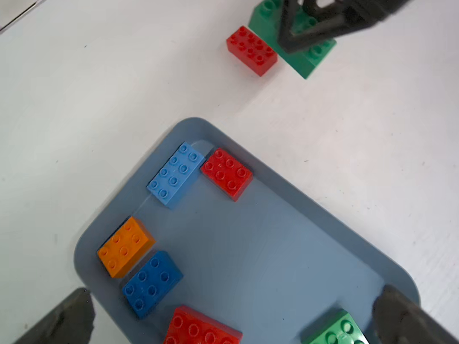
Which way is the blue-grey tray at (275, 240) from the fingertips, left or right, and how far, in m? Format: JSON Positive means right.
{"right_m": 0.040}
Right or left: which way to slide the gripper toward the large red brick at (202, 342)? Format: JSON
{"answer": "left"}
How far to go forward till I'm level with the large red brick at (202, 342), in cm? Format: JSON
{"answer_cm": 8.7}
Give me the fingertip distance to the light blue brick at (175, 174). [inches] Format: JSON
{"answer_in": 9.1}
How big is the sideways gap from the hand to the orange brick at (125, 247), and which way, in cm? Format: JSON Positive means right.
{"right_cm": -11.2}
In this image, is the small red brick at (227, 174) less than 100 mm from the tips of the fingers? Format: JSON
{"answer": false}
